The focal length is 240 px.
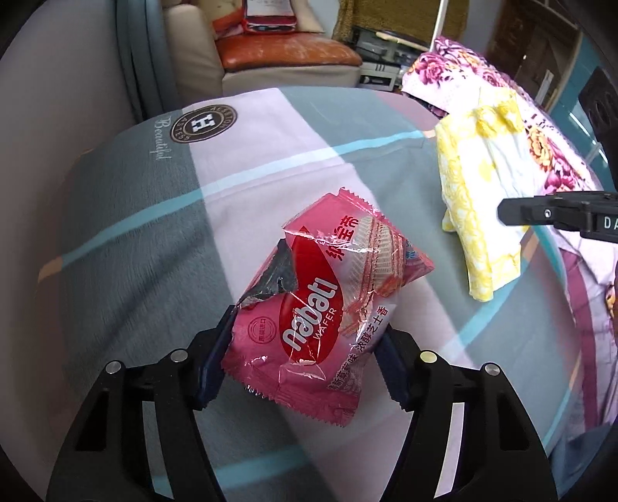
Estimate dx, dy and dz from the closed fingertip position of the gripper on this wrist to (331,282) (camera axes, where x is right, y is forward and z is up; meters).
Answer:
(0.011, -0.039, 0.023)

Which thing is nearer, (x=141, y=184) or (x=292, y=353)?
(x=292, y=353)

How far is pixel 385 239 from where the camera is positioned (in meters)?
0.09

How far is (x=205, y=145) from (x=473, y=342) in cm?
30.3

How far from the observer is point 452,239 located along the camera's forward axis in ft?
0.60

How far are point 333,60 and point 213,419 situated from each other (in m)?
1.15

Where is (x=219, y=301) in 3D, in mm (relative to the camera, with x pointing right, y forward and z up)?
(-53, 141, -32)

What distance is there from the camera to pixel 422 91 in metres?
0.57

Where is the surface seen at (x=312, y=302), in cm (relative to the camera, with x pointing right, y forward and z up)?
(0.4, 9.0, -1.9)

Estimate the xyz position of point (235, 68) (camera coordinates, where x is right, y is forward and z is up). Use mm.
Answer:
(-257, 685, 705)

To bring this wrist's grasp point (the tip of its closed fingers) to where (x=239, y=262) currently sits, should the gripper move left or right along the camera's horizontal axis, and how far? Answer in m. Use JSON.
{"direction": "left", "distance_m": 0.042}

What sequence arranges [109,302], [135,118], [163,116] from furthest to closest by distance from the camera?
[135,118]
[163,116]
[109,302]

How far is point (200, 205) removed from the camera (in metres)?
0.17

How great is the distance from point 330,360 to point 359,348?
0.01 meters

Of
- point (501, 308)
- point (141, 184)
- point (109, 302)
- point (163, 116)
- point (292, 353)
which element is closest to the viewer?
point (292, 353)

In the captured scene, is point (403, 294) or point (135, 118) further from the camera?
point (135, 118)

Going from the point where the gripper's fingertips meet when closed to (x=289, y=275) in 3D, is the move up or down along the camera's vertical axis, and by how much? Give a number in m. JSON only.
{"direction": "up", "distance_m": 0.025}

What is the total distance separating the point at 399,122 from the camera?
272 mm

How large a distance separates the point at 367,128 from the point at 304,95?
10.1 centimetres

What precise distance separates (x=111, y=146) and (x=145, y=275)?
217mm

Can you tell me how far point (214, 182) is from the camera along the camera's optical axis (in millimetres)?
188

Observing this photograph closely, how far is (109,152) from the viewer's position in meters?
0.20

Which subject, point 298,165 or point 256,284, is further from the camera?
point 298,165

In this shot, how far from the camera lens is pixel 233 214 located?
173 millimetres

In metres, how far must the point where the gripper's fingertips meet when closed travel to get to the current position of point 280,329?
0.04

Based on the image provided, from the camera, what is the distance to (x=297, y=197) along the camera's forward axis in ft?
0.61

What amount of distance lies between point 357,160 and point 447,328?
17.2 cm
